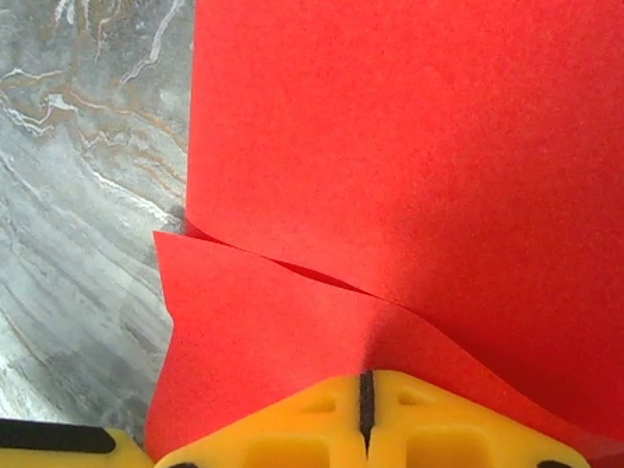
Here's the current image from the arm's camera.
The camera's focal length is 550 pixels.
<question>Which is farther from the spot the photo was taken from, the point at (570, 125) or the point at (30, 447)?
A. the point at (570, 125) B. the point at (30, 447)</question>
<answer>B.</answer>
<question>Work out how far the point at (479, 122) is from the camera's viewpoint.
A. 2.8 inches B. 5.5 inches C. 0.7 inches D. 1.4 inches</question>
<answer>A.</answer>
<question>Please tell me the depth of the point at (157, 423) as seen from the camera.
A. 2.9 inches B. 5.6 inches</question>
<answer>B.</answer>
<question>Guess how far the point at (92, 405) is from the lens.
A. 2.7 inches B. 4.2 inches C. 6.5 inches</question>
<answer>C.</answer>
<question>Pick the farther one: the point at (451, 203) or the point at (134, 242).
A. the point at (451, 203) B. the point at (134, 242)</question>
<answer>B.</answer>
